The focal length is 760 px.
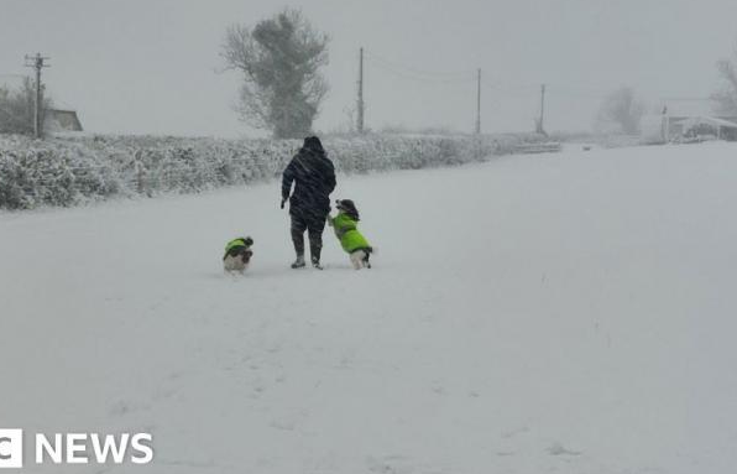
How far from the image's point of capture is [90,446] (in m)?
4.86

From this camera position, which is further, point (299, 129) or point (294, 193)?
point (299, 129)

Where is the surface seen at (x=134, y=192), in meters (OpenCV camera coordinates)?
(-7.24, -1.37, 23.47)

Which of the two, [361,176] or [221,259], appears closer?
[221,259]

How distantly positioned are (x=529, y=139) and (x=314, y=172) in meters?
65.9

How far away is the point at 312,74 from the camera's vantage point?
5460 centimetres

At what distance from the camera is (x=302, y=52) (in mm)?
53617

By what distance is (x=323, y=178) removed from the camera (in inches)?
439

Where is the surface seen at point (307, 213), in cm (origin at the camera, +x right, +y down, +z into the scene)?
(-89, -34, 1108)

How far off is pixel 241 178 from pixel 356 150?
9.77 meters

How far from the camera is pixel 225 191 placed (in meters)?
27.8

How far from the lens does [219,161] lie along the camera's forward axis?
28.0m

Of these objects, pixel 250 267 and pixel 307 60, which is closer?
pixel 250 267

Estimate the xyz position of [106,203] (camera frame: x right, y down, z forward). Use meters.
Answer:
(-7.59, -0.97, 22.03)

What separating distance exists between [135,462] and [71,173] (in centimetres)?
1756

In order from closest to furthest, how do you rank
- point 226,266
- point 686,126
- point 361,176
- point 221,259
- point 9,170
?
1. point 226,266
2. point 221,259
3. point 9,170
4. point 361,176
5. point 686,126

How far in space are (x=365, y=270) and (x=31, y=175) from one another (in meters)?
12.1

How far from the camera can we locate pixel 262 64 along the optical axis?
54.0 meters

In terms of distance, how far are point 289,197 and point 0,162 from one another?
10310 millimetres

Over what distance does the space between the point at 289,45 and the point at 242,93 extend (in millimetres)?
6093

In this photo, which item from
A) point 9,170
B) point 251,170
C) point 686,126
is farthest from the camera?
point 686,126

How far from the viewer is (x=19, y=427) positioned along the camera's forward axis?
200 inches

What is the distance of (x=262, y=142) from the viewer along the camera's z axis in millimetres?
31340
